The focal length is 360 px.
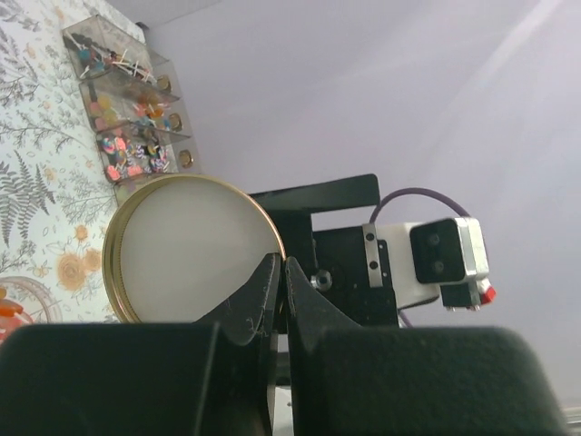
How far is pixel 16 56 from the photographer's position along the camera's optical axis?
42.3 centimetres

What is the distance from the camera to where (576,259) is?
729 millimetres

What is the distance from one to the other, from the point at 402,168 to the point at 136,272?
0.70 metres

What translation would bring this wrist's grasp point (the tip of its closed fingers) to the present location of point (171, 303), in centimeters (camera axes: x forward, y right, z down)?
(0.8, -4.9, 1.9)

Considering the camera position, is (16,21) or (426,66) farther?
(426,66)

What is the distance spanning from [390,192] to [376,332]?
0.78m

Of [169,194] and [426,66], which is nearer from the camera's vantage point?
[169,194]

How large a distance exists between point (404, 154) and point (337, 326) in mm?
749

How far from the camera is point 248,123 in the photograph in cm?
80.7

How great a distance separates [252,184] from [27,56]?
46.7 centimetres

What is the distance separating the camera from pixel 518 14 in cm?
71.4

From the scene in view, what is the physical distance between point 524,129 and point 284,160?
50.3 cm

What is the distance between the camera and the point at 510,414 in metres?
0.03

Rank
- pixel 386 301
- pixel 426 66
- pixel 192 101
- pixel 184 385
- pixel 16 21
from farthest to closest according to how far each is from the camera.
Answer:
pixel 192 101 → pixel 426 66 → pixel 16 21 → pixel 386 301 → pixel 184 385

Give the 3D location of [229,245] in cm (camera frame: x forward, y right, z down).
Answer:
(15.1, -2.3, 1.0)

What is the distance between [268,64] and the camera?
31.21 inches

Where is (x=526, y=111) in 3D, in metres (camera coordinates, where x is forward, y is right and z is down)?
(0.724, 0.501, -0.226)

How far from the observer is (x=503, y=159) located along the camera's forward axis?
0.74m

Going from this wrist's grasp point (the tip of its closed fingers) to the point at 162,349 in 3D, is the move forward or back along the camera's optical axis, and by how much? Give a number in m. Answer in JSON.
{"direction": "back", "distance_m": 0.117}

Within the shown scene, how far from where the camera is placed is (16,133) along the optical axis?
395 mm

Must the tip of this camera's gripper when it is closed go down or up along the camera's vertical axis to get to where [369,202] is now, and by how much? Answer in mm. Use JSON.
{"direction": "up", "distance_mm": 31}

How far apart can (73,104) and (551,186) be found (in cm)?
88.6

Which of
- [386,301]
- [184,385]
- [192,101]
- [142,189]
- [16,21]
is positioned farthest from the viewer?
[192,101]

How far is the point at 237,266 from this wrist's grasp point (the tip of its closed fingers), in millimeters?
18

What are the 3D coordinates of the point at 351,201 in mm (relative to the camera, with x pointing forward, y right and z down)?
(235, 45, -13)

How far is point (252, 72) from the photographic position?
0.80 meters

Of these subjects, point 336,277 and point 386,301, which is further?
point 336,277
